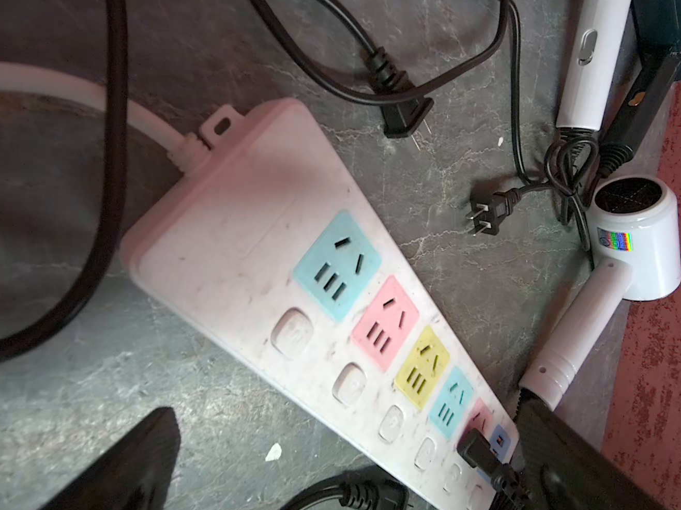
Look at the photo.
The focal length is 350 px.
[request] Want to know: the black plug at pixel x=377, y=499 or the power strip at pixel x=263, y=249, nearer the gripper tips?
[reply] The power strip
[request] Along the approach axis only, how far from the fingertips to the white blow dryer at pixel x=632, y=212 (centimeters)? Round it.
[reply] Approx. 24 centimeters
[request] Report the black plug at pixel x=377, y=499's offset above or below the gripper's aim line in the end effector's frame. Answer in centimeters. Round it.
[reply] Down 14 centimeters
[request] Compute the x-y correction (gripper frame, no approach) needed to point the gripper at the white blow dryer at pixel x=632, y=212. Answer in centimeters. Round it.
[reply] Right 27 centimeters / down 5 centimeters
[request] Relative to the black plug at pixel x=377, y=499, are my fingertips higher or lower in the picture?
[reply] Higher
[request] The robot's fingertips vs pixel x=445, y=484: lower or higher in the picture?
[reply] Higher
